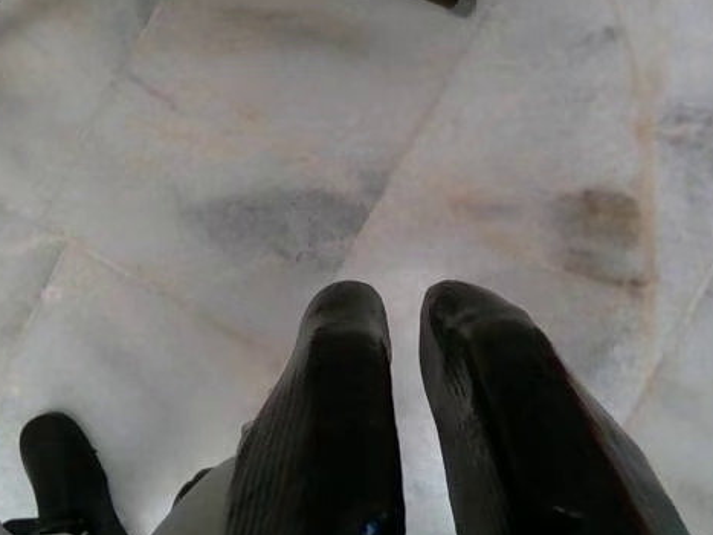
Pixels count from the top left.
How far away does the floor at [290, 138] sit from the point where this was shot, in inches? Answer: 26.3 in
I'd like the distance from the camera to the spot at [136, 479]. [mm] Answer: 636 mm
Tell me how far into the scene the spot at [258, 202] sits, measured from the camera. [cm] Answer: 66.1 cm
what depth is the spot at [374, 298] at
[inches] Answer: 3.6 in
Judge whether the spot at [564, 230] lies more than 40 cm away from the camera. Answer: yes
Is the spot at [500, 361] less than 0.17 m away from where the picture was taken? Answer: yes
